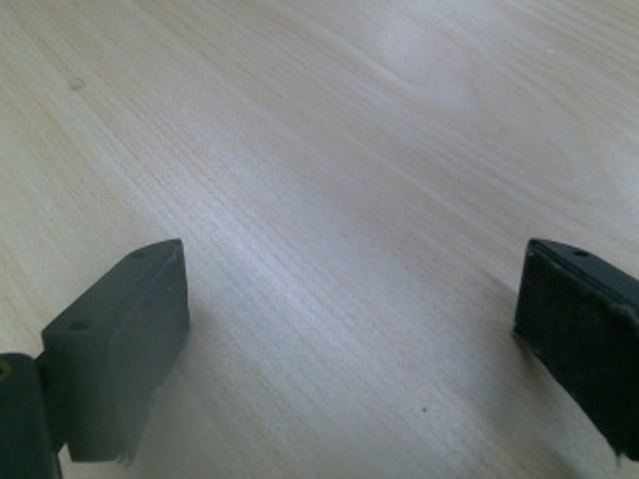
**quick check: the point at [574, 314] or the point at [226, 310] closer to cam?
1: the point at [226, 310] 2: the point at [574, 314]**
2

**How far back from the lens is the point at [204, 390]?
1: 1.0cm 2: 4.5cm 3: 2.1cm 4: 9.6cm**
4

**For my depth test, please say which of the point at [332, 124] and the point at [186, 374] is the farther object.
1: the point at [332, 124] 2: the point at [186, 374]**
1

**How far is the point at [412, 380] from where the picture was taken?
1: 23.9cm 2: 15.3cm 3: 6.2cm 4: 9.8cm**
4

**how far away is the point at [448, 308] from the camera in this shot
1: 5.2cm 2: 21.5cm 3: 10.6cm 4: 2.6cm**
3

**How far is the point at [574, 314] from the point at [204, 390]?
1: 7.5cm 2: 4.3cm**
1

**Find the real distance, not the image one, between the point at [226, 310] and the point at [332, 124].
1: 9.3cm 2: 6.6cm**
2

